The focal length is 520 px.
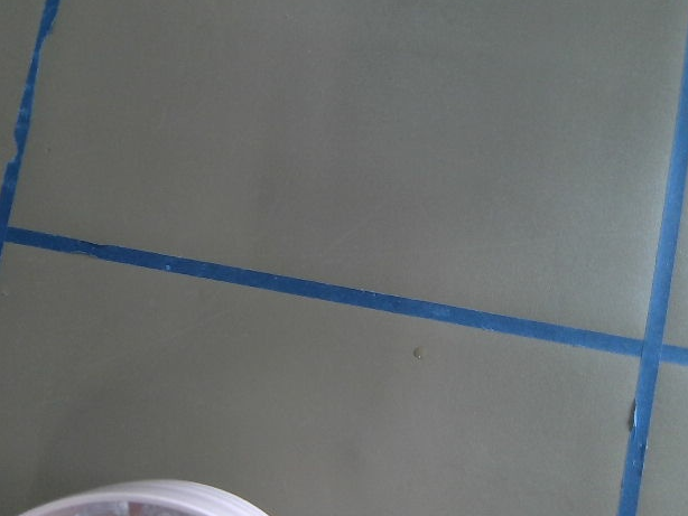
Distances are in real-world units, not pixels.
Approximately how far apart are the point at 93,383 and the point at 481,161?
0.888 feet

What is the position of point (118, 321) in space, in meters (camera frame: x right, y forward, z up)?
(-0.138, 0.317, -0.039)

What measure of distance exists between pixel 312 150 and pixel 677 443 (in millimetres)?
270

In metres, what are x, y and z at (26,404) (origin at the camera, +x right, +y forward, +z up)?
(-0.195, 0.317, -0.090)

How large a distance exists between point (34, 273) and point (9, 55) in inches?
5.68

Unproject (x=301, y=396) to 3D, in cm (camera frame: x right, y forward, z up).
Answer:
(-2.5, 30.7, -8.2)

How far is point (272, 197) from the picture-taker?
0.316 m

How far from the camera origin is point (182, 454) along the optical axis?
309 mm

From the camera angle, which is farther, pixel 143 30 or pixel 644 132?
pixel 143 30

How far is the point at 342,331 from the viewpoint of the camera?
309 mm

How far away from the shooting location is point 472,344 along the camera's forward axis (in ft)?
0.996

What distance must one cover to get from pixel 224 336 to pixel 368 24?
0.212 m

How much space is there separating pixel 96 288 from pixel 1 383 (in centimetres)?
8.4

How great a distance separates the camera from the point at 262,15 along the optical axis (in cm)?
32.5

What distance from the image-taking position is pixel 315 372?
0.308 m

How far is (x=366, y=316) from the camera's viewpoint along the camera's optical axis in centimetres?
30.8

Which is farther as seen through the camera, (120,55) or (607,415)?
(120,55)

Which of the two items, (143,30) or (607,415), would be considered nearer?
(607,415)

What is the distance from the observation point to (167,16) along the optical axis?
1.078ft

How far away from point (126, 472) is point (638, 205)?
0.342m

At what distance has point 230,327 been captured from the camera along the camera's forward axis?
313 millimetres
